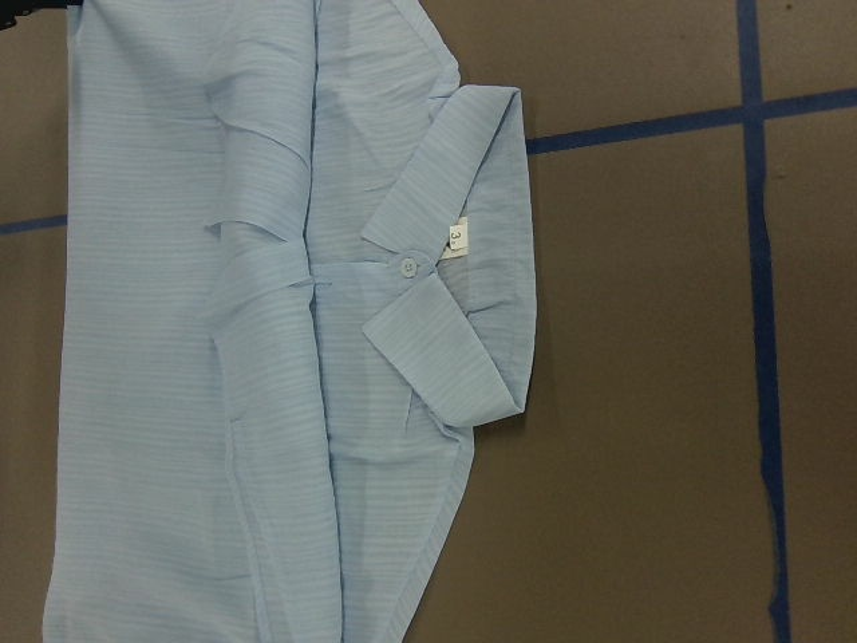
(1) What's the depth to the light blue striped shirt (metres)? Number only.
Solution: 0.429
